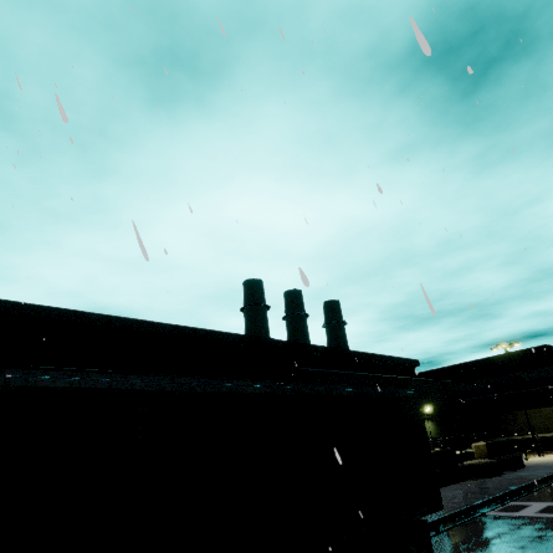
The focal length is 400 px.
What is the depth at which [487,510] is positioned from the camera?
1462 centimetres

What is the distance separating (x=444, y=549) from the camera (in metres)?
10.3

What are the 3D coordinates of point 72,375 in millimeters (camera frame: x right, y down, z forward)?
(-2606, 1313, 4985)

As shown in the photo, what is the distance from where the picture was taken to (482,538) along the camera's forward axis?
36.3 feet

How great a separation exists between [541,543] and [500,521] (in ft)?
10.6

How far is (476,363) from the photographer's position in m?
49.7

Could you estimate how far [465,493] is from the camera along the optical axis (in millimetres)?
17695

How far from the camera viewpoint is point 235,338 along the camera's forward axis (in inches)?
1095

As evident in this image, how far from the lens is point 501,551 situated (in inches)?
384

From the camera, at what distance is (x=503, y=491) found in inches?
675

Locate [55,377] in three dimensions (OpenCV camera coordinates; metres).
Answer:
(-2.75, 1.29, 4.85)

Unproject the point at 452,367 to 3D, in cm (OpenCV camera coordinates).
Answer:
(2301, 1235, 5168)

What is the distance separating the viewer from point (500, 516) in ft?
45.0
